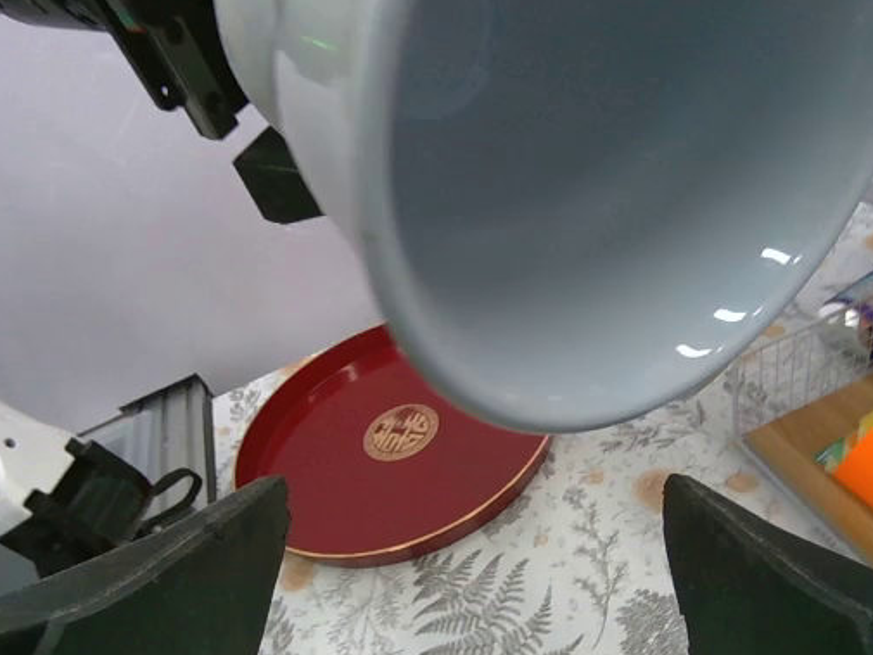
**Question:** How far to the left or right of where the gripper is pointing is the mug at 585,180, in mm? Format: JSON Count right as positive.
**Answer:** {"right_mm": 20}

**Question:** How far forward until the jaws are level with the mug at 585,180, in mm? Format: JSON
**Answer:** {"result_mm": 24}

